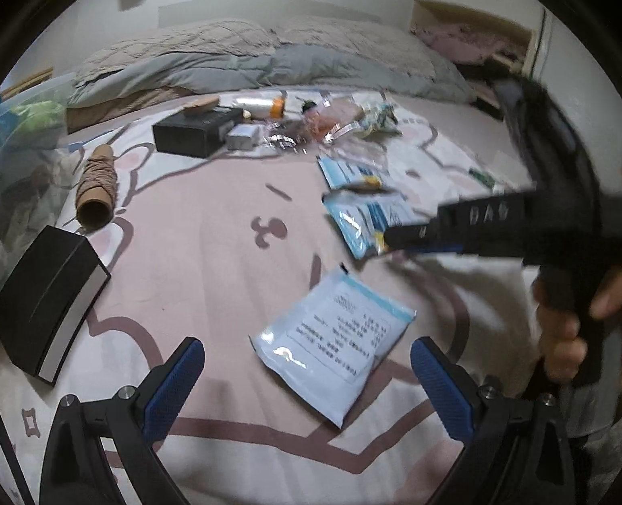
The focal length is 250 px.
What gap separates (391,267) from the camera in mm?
191

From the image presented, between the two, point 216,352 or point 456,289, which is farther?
point 456,289

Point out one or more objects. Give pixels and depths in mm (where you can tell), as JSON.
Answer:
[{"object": "clear bin", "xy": [18, 126]}, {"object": "twine spool", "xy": [98, 186]}, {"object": "packet", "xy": [360, 227], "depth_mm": 198}]

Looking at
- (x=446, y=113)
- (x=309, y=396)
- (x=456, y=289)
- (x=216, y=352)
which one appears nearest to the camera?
(x=309, y=396)

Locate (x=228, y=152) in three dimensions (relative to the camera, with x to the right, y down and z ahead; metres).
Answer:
(-0.108, -0.134, 0.297)

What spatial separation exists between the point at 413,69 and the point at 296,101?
2.324ft

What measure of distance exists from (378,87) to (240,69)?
1.573ft

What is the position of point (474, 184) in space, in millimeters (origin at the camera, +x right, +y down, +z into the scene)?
(258, -113, 321)

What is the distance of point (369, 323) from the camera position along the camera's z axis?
14.7 centimetres

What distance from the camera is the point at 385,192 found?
0.26 meters

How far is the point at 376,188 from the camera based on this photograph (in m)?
0.26

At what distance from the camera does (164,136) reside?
272 mm

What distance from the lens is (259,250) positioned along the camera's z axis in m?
0.19

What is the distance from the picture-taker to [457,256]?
205 mm

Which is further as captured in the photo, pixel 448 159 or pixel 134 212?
pixel 448 159

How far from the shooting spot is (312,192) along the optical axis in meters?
0.24

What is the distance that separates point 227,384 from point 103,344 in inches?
3.90

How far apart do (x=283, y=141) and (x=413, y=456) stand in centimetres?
35.7
